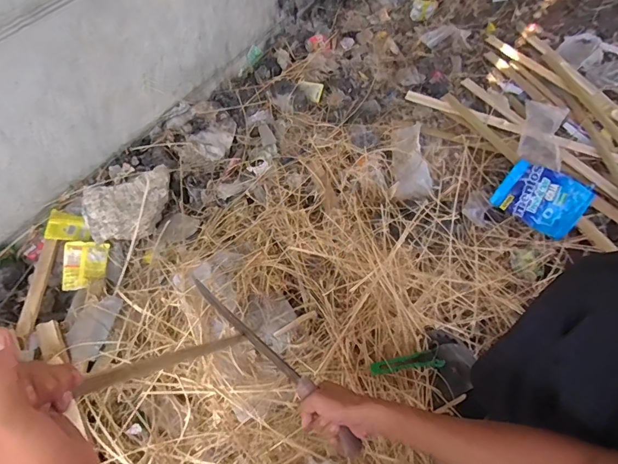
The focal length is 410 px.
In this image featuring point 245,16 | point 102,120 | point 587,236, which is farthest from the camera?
point 245,16

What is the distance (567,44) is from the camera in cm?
128.3

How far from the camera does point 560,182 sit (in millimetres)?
952

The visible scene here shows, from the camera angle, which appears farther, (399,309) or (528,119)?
(528,119)

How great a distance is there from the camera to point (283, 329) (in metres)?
0.80

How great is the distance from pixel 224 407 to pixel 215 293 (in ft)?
0.72

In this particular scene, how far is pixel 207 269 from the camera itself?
35.30 inches

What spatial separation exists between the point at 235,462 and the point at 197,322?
26.3 cm

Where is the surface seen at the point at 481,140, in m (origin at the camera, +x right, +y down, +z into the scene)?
(0.469, -0.249, 1.110)

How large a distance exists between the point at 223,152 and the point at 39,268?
551 millimetres

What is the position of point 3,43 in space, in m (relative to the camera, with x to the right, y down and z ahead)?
(-0.614, -0.379, 0.819)

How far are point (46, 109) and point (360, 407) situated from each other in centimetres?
94.0

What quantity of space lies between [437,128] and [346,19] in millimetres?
611

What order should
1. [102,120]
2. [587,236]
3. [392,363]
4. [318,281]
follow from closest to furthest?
1. [392,363]
2. [318,281]
3. [587,236]
4. [102,120]

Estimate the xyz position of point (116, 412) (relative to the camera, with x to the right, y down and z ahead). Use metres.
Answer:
(-0.387, 0.362, 0.819)

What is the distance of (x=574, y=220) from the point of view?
96.1cm

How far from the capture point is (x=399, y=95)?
128.0 cm

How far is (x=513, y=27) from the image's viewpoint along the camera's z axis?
1.36m

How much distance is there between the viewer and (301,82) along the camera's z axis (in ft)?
4.26

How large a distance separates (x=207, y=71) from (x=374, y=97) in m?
0.53

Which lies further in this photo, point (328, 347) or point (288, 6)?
point (288, 6)

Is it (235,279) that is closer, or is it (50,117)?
(235,279)

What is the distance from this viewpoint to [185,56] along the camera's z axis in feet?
3.85
